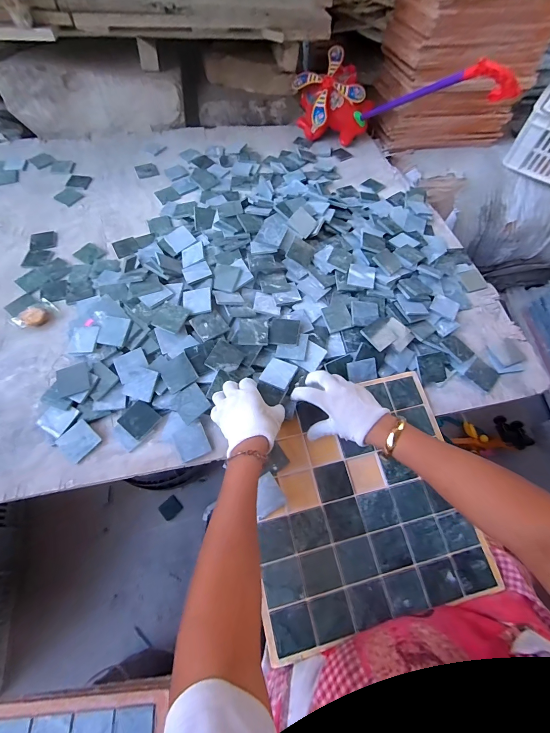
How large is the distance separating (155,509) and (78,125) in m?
1.13

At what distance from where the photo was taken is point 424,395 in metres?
0.52

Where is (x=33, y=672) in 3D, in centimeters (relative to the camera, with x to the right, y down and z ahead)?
(-55.0, 69.7, 71.0)

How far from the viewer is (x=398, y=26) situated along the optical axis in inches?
33.23

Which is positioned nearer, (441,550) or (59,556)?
(441,550)

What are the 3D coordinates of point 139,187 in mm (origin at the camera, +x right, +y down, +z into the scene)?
(-348, -461, 801)

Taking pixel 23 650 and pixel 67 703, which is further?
pixel 23 650

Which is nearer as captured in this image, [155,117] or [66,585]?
[66,585]

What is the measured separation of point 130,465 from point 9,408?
236 mm

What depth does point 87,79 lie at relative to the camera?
83.1 centimetres

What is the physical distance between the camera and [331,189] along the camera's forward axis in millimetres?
806

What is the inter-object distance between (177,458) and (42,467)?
0.697 ft

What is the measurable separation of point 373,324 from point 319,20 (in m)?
0.82

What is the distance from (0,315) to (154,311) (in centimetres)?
32.8

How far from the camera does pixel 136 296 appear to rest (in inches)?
22.28

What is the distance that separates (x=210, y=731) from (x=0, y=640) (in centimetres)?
85.3

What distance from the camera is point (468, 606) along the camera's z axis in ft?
1.29

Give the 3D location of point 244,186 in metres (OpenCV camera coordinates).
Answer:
(-0.080, -0.469, 0.814)

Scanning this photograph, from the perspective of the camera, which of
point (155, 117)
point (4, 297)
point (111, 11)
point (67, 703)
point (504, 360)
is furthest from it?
point (155, 117)

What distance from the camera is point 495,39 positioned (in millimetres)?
777

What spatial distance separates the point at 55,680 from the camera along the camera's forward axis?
70.6 cm

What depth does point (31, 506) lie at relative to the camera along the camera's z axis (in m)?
0.87

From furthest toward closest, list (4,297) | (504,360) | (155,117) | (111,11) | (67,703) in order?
(155,117), (111,11), (4,297), (504,360), (67,703)
